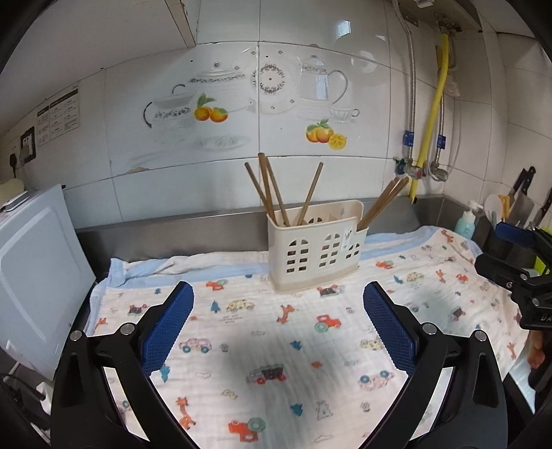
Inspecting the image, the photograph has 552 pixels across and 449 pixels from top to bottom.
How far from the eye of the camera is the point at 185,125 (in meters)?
0.350

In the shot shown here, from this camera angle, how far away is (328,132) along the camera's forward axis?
42.5 cm

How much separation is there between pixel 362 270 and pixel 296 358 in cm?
25.4

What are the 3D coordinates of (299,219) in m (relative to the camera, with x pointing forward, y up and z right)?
(0.379, 0.008, 0.037)

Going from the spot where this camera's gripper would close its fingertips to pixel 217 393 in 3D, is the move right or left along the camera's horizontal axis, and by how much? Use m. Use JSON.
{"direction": "left", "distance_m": 0.079}

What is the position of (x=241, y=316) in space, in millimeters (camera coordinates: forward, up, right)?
(331, -157, -62)

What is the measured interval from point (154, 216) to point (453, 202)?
2.872 ft

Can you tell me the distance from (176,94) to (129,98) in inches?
4.12

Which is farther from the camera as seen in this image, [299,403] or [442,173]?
[442,173]

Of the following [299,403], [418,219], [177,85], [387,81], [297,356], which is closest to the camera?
[299,403]

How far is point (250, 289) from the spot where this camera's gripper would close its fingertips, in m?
0.280

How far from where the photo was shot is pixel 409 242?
0.526 metres

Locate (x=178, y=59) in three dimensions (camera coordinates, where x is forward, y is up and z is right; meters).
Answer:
(0.283, 0.312, -0.190)

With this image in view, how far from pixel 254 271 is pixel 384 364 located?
0.307 meters

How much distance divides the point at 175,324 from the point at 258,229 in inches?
14.74

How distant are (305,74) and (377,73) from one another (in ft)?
0.636

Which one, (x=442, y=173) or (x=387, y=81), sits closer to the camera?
(x=387, y=81)

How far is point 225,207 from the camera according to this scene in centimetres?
44.7

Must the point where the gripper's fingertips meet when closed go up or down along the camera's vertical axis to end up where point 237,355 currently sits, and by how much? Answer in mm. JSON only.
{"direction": "down", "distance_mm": 158}

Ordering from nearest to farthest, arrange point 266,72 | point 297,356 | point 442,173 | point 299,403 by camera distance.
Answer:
point 299,403
point 297,356
point 266,72
point 442,173

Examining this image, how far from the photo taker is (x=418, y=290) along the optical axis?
36.2 cm

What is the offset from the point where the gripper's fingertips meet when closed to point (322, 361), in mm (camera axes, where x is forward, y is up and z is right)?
(124, -163, 64)

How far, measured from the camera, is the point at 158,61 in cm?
27.2

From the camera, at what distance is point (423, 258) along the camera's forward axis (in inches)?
17.89

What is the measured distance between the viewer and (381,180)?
512 mm

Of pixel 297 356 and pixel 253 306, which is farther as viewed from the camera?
pixel 253 306

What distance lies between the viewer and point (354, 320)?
1.044ft
